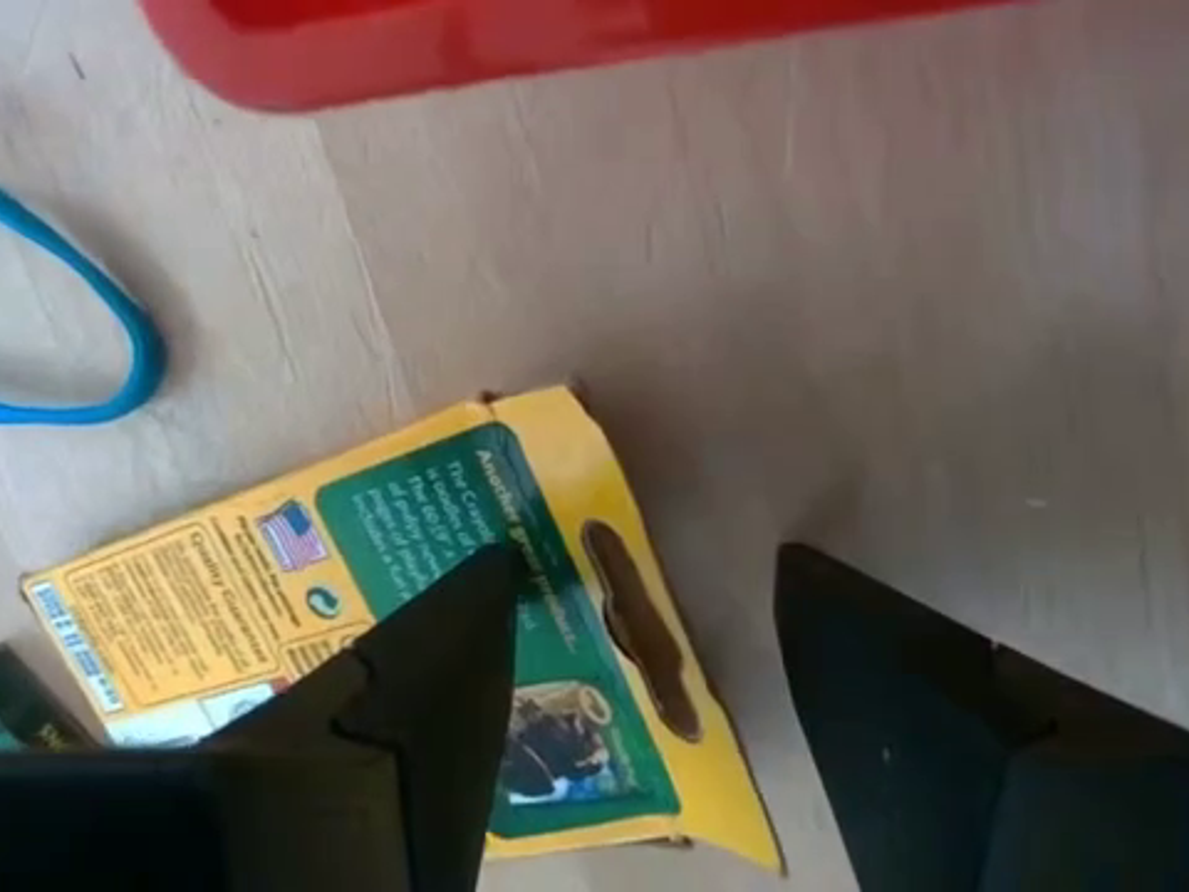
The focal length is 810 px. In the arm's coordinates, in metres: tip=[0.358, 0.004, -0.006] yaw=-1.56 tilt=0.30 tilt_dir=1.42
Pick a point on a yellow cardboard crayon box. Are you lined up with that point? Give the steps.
Yellow cardboard crayon box: at (392, 526)
Where the gripper would land: (663, 568)
Error right in the image: about -0.038 m
Error up in the image: about 0.004 m
Image right, in the arm's axes = (cos(yaw), sin(yaw)) = (cos(-1.56), sin(-1.56)) = (0.011, -1.000)
Image up, in the arm's axes = (-sin(yaw), cos(yaw)) = (1.000, 0.011)
Move = error right * image right + error up * image up = -0.038 * (0.011, -1.000) + 0.004 * (1.000, 0.011) = (0.004, 0.038) m
New position = tip + move = (0.358, 0.004) + (0.004, 0.038) = (0.362, 0.042) m
Length of the move = sqrt(0.004^2 + 0.038^2) = 0.038 m
Lined up (within 0.02 m)? 0.038 >= 0.02, so no
